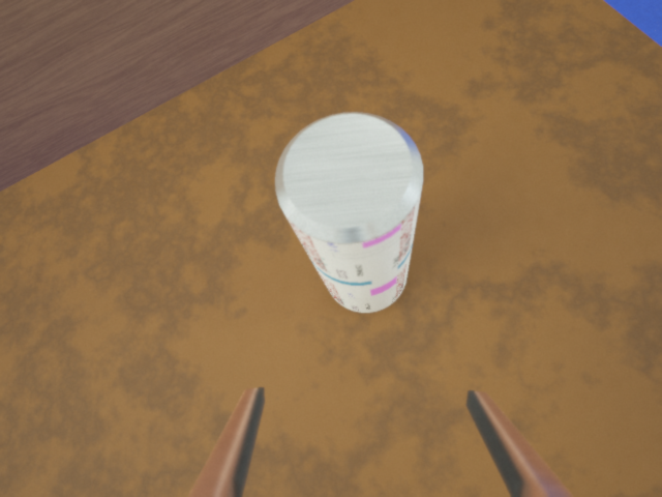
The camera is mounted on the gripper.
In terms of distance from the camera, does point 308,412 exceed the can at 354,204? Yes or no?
yes
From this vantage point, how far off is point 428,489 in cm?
21.9 centimeters
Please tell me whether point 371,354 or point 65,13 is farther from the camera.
point 65,13
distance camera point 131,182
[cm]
31.4 centimeters
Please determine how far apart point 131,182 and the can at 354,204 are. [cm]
24.6 centimeters
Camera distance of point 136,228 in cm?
30.0 centimeters
